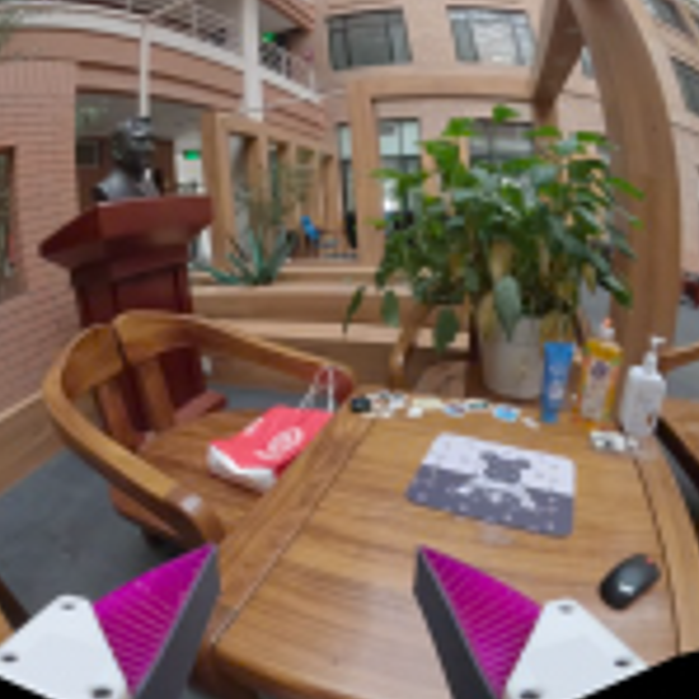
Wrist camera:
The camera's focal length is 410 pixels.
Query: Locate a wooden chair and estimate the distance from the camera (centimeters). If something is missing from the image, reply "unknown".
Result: <143, 387>, 107.9 cm
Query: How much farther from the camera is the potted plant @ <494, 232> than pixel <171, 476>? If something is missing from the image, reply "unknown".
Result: Around 18.3 cm.
